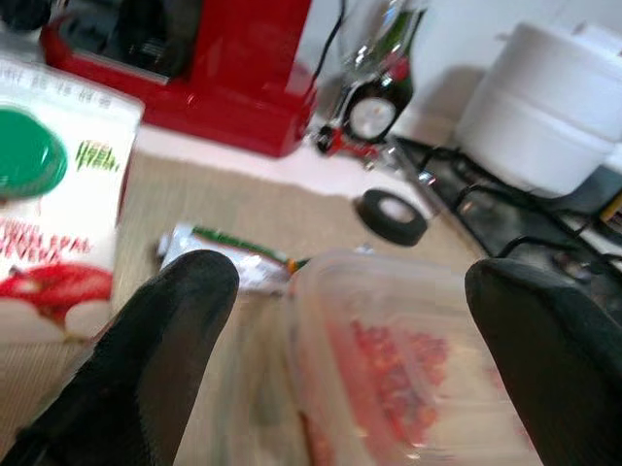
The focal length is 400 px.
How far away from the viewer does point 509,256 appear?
0.42 meters

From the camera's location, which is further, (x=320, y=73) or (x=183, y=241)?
(x=320, y=73)

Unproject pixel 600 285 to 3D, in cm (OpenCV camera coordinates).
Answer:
(32.4, 5.6, 44.9)

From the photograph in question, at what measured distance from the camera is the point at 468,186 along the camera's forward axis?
511 mm

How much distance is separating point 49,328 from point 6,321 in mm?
15

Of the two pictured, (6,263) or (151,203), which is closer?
(6,263)

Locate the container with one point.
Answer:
(408, 368)

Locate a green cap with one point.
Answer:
(25, 151)

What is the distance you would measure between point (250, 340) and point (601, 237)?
0.66m

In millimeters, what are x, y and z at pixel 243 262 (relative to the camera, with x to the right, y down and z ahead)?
(-45, 16, 247)

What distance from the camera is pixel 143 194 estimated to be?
0.930ft

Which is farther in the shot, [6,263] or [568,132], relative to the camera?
[568,132]

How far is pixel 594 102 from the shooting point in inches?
17.27

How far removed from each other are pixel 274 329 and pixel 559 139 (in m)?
0.42

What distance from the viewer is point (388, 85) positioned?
0.48 m

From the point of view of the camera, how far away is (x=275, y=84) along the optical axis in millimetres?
381

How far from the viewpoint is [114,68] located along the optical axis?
0.35 m

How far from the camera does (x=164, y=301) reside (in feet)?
0.23

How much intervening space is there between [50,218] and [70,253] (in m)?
0.02
